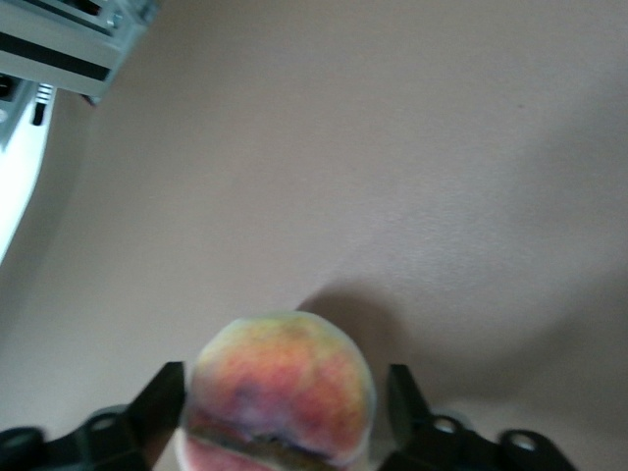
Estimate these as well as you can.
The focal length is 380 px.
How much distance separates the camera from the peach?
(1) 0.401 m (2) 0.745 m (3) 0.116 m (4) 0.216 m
3
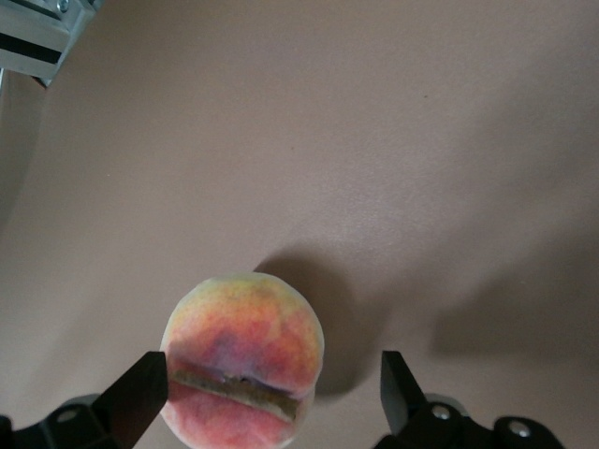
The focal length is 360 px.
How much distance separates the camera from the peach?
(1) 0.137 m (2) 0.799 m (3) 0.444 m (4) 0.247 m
1
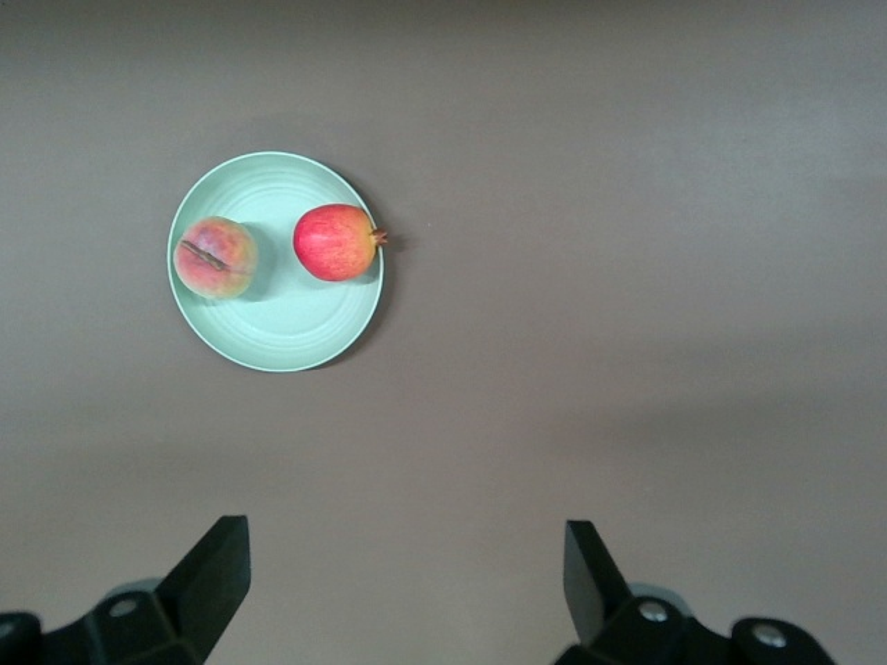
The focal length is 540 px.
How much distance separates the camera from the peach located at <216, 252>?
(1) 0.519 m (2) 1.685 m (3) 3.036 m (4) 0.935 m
1
